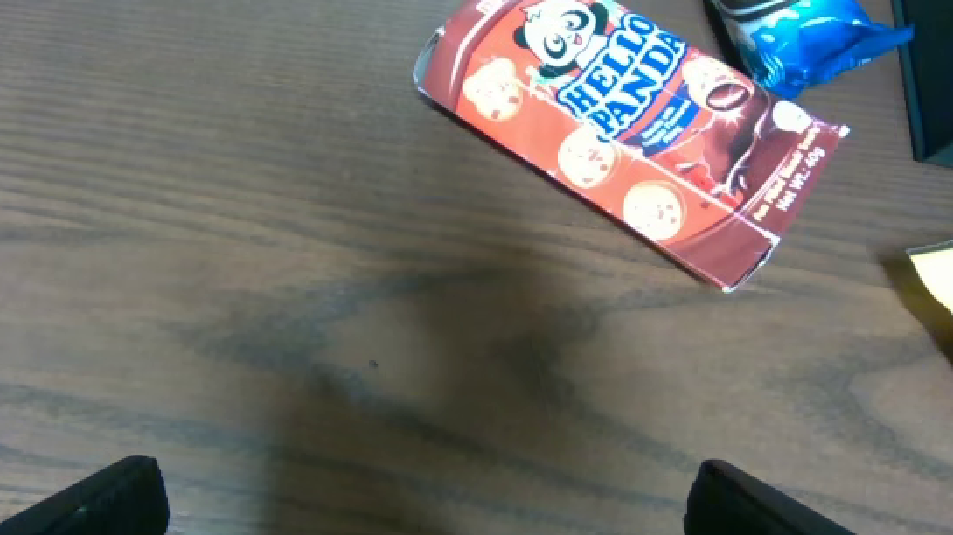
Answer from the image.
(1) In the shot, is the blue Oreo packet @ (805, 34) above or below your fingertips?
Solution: above
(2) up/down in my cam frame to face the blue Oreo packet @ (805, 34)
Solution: up
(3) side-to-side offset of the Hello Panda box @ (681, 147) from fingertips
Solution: right by 8.9 cm
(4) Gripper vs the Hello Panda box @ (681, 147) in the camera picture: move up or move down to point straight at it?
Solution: up
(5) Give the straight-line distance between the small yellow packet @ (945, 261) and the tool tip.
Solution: around 22.9 cm
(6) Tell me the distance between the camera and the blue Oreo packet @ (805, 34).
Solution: around 22.3 cm
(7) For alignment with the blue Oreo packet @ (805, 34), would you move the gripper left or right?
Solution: right
